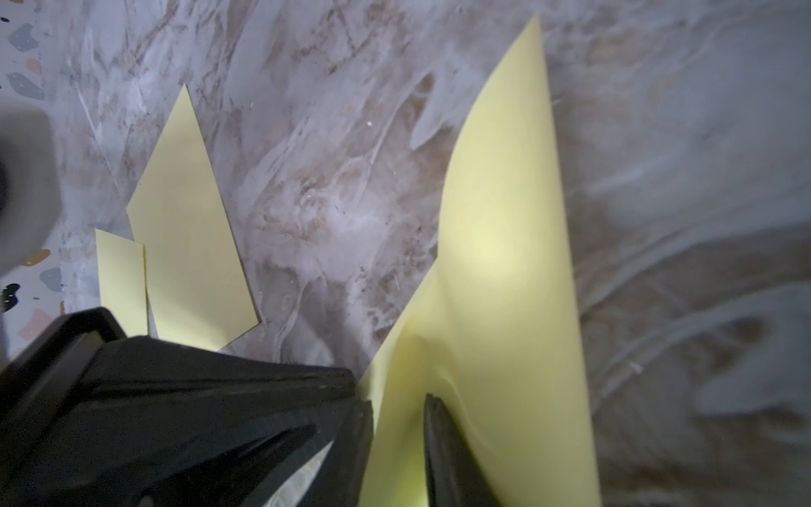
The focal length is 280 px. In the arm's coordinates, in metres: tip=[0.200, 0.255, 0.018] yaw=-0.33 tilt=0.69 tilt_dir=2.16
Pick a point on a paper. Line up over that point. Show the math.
Paper: pixel (204, 312)
Spot straight below the gripper: (401, 413)
Offset right in the picture ≈ -0.154 m
Offset up in the picture ≈ 0.008 m
Picture right, in the arm's axes = (cos(yaw), sin(yaw)) = (cos(-0.33), sin(-0.33)) = (0.946, -0.324)
Picture up, in the arm's axes = (-sin(yaw), cos(yaw)) = (0.324, 0.946)
Move = offset right · picture right + offset up · picture up = -0.154 · (0.946, -0.324) + 0.008 · (0.324, 0.946) = (-0.143, 0.057) m
Target = tip + move = (0.200, 0.255) + (-0.143, 0.057) = (0.057, 0.312) m
Length of the move = √((-0.143)² + 0.057²) = 0.154 m
Lined up before moving (within 0.02 m)? 0.154 ≥ 0.02, so no
